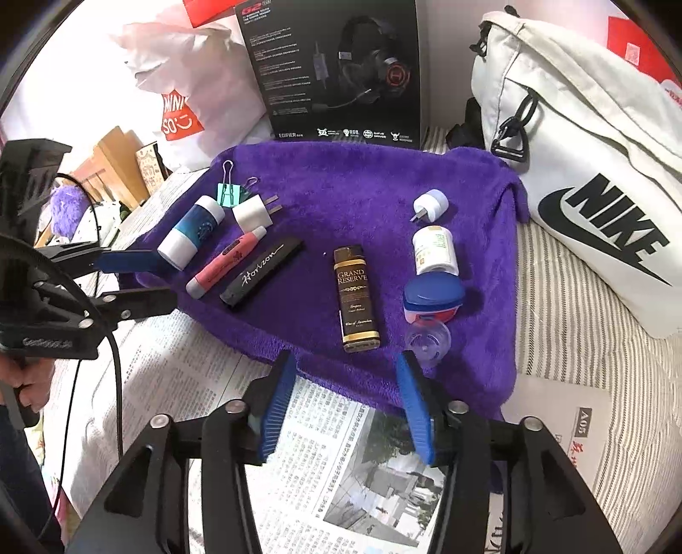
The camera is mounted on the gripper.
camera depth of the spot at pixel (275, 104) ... 27.9 centimeters
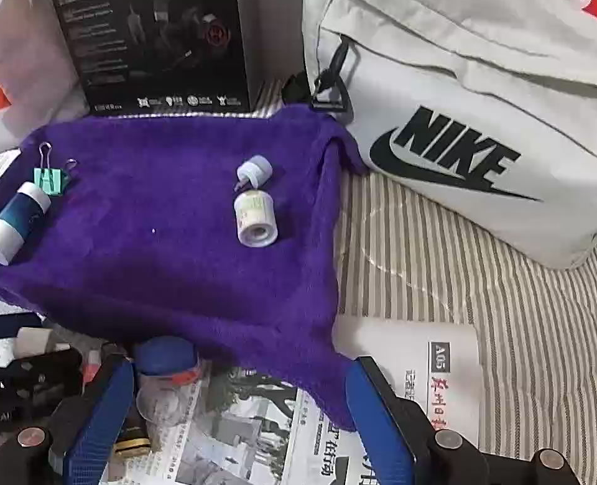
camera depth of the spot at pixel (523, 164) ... 23.1 centimeters
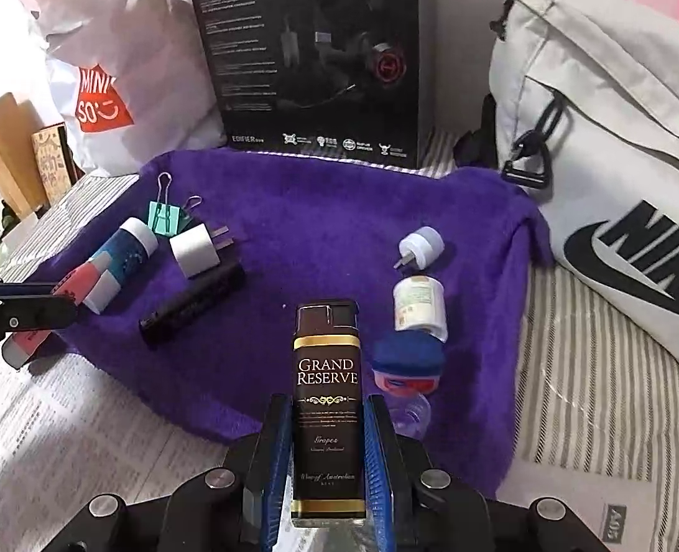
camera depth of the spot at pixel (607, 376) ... 19.0 centimeters
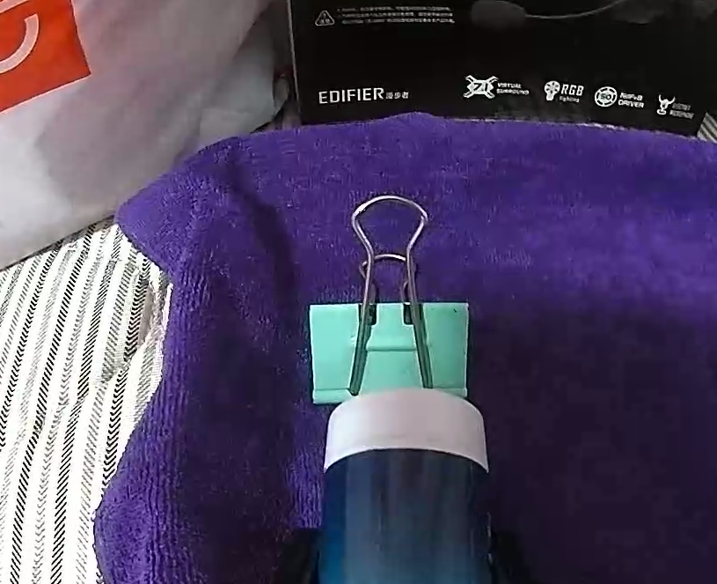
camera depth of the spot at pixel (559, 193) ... 17.9 centimeters
